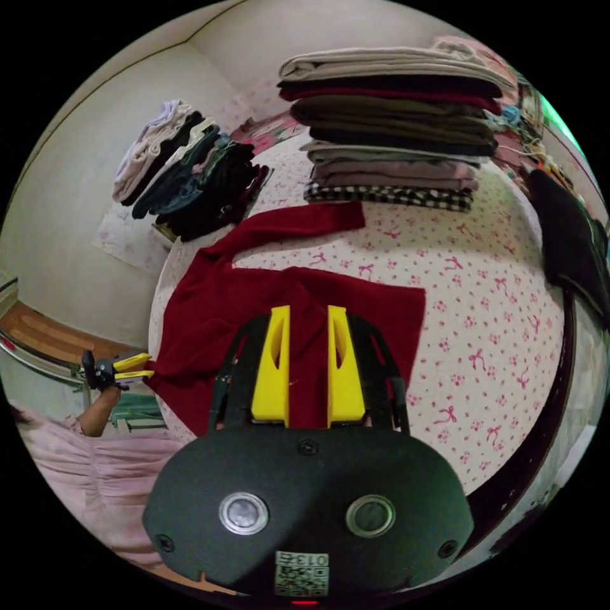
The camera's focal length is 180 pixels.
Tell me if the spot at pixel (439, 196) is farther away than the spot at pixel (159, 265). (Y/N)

N

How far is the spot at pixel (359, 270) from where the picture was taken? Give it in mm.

about 281 mm

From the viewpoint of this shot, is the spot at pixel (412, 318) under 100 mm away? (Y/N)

N

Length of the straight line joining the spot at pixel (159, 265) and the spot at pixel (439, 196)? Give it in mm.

about 2229 mm

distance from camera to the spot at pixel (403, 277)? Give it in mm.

about 247 mm

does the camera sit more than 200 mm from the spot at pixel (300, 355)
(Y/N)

Y

